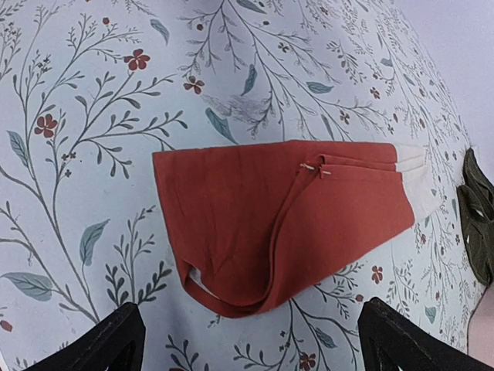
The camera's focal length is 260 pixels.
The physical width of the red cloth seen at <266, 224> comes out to 101 mm.
